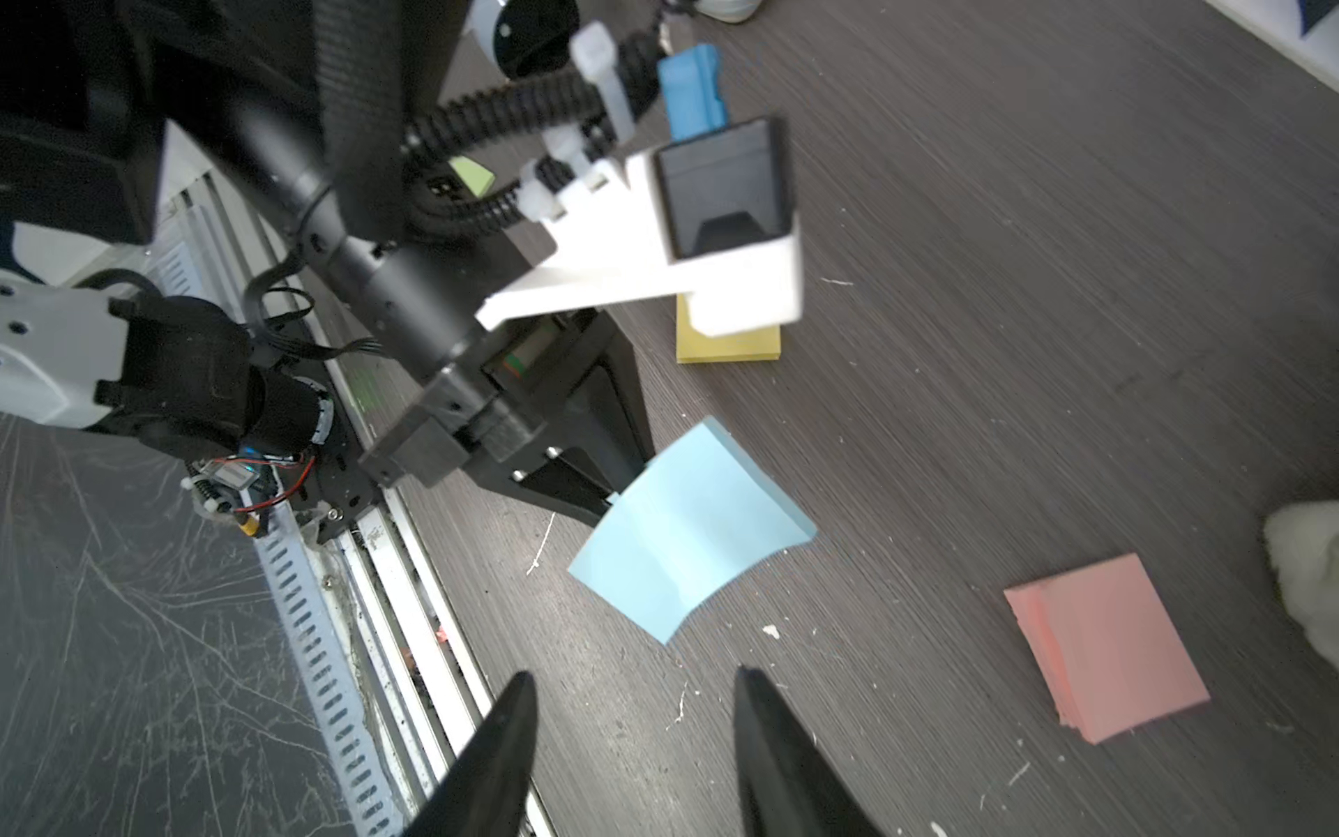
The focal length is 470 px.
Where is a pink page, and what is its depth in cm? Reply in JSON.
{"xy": [1118, 669], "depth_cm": 26.4}
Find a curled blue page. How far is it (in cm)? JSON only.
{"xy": [704, 515], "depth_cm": 15.8}
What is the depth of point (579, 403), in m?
0.145
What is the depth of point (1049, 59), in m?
0.359
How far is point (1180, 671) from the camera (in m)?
0.264
